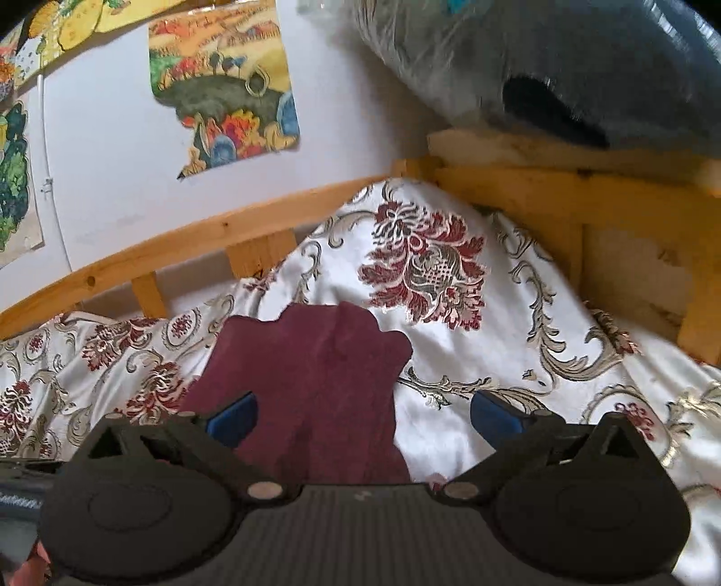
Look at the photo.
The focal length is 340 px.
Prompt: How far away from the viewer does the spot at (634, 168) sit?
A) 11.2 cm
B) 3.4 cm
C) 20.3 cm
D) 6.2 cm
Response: C)

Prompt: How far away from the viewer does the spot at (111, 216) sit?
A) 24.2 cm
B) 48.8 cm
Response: B)

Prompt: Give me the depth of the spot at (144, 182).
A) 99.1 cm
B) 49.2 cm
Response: B)

